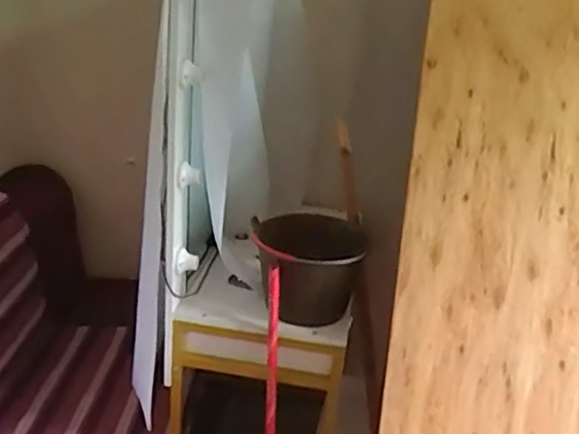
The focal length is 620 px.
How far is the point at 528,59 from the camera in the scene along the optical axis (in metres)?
1.364

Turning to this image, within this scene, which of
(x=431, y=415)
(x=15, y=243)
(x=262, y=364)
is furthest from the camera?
(x=15, y=243)

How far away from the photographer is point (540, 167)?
132.0 centimetres

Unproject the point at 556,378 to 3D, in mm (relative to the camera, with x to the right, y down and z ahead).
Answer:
(535, 323, 1248)

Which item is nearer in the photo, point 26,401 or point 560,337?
point 560,337

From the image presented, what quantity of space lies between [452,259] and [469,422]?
0.328 meters

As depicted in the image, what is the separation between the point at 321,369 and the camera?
1.412 meters

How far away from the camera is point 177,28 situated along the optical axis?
116.5cm

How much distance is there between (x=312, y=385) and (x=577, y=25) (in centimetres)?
100.8

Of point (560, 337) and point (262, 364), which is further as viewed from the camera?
point (262, 364)

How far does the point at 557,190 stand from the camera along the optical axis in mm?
1310

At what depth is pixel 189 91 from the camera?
1.264 meters

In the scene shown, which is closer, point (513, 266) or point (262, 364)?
point (513, 266)

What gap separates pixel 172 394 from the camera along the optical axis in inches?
60.86

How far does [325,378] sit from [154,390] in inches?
16.31

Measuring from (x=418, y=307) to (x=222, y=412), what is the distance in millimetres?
834

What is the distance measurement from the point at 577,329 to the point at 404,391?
1.239 ft

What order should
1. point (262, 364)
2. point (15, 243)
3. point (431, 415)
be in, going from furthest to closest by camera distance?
point (15, 243) > point (262, 364) > point (431, 415)

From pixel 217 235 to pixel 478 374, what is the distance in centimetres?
66.0

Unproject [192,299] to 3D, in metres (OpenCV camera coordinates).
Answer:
(-0.240, 0.204, 1.525)

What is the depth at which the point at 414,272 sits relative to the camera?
127.9 centimetres

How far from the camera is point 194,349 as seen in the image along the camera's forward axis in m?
1.438

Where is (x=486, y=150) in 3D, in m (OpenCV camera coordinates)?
(0.423, -0.143, 1.326)
